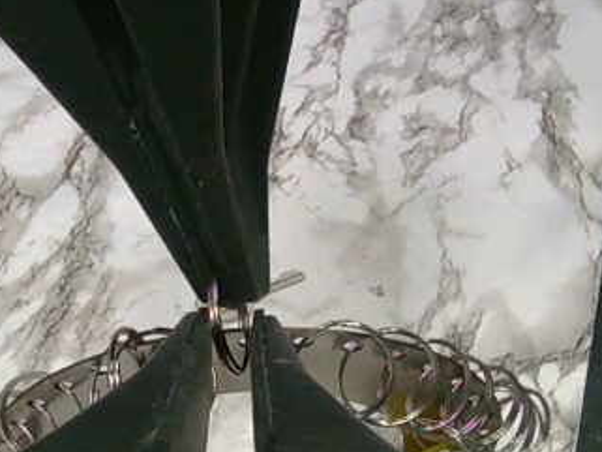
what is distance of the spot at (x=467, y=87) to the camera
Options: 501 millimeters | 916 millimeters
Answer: 501 millimeters
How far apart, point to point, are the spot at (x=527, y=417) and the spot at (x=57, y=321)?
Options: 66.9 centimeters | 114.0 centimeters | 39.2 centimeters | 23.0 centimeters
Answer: 23.0 centimeters
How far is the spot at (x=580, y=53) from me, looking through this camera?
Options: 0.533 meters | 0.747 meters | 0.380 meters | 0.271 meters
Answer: 0.533 meters
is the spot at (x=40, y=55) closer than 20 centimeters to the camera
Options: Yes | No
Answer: Yes
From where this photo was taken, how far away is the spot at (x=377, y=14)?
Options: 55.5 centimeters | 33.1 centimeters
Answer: 55.5 centimeters
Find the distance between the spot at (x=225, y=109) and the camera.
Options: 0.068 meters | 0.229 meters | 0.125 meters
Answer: 0.125 meters
